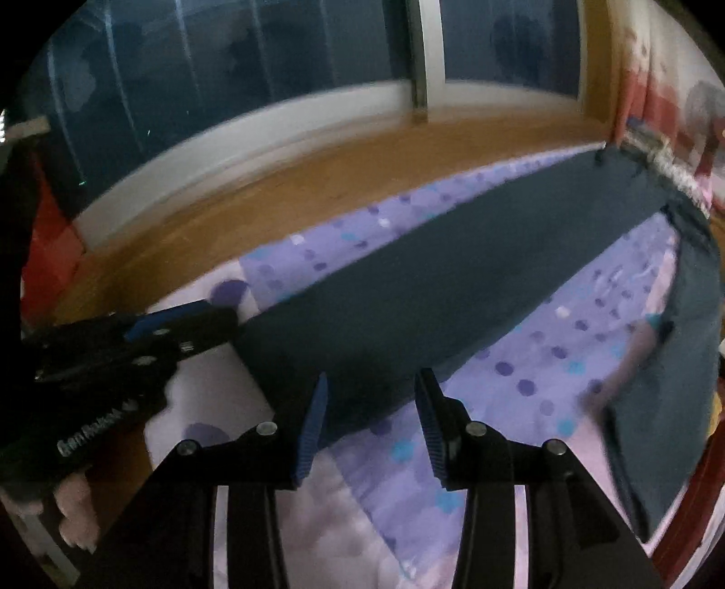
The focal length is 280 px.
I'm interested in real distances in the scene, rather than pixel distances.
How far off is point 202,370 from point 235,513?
0.16m

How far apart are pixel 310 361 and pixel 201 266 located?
0.15 metres

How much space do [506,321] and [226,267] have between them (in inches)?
9.79

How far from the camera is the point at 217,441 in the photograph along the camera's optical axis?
0.15 meters

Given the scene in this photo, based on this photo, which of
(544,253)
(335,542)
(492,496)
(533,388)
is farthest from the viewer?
(544,253)

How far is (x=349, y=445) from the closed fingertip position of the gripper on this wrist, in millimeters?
48

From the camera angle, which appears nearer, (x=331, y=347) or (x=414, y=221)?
(x=331, y=347)

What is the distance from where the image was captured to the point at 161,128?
0.23 m

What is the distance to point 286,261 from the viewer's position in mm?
243

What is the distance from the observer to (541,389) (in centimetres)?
14.7

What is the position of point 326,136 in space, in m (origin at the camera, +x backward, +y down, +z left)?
(-0.304, -0.212, 0.050)

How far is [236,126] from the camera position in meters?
0.28

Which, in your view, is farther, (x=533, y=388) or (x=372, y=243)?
(x=372, y=243)

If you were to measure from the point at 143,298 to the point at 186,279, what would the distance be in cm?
5.4

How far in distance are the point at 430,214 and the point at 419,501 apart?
0.825ft

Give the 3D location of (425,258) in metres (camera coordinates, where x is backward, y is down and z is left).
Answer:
(-0.232, -0.039, -0.050)

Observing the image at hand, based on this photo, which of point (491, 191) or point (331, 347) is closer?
point (331, 347)

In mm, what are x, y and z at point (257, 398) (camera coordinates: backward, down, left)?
(-167, 62, 72)

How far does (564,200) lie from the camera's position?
0.929 ft

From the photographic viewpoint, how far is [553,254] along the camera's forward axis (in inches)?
8.70

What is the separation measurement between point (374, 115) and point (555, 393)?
0.41 metres

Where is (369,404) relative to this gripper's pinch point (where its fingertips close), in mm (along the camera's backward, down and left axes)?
(-30, 23, -1)

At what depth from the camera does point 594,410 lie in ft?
0.42

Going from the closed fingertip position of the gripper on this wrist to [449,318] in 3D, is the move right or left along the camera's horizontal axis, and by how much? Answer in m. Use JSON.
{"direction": "right", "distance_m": 0.057}

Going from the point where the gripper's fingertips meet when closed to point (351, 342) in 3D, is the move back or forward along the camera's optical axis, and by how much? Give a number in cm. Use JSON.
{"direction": "forward", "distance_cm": 5.9}

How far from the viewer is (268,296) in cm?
21.9

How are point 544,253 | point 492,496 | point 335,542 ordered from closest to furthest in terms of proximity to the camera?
point 492,496 → point 335,542 → point 544,253
